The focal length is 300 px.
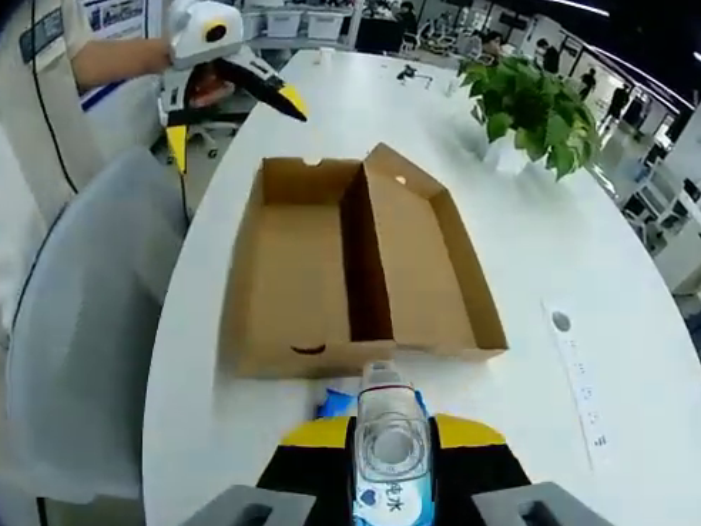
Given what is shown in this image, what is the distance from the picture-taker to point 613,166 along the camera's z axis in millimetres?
2982

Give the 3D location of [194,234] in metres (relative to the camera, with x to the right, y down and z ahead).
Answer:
(-0.249, -0.048, 0.430)

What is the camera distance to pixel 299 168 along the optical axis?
431mm

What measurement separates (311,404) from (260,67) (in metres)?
0.367

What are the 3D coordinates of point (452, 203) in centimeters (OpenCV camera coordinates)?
(16.4, -10.0, 46.4)

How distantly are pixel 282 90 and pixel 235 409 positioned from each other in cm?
34.0

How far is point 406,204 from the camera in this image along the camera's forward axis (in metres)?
0.444

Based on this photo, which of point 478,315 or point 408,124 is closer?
point 478,315

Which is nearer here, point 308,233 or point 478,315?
point 478,315

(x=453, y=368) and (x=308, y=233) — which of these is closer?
(x=453, y=368)

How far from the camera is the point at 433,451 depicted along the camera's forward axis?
0.279 feet

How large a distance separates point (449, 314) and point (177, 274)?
1.237 feet

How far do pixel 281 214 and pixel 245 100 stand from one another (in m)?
2.436

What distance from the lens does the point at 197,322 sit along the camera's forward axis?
33.9 cm

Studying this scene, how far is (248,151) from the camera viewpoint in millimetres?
588

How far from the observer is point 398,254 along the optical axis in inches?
13.55

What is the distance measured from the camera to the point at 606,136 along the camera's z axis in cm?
346.3

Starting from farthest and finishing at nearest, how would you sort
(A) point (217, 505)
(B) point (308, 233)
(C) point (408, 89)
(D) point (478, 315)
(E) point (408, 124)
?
1. (C) point (408, 89)
2. (E) point (408, 124)
3. (B) point (308, 233)
4. (D) point (478, 315)
5. (A) point (217, 505)

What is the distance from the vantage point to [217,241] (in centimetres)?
42.4

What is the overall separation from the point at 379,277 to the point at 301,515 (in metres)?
0.272

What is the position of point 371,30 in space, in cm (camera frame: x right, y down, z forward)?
(9.3, -211.4, 212.0)

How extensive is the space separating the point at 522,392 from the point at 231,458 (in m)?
0.358

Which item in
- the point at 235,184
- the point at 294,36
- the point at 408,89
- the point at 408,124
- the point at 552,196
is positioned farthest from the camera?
the point at 294,36
